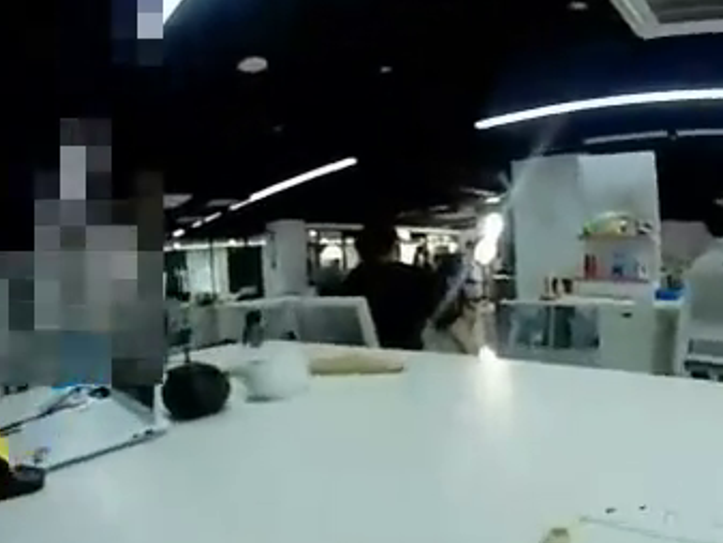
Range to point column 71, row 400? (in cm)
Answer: 91.3 centimetres
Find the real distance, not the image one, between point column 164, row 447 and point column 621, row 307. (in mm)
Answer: 3000 millimetres
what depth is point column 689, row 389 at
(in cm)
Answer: 64.0 centimetres
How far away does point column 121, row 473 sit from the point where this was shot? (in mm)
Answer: 519 millimetres
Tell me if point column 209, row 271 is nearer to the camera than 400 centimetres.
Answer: No
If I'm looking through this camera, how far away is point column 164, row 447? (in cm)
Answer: 61.5 centimetres
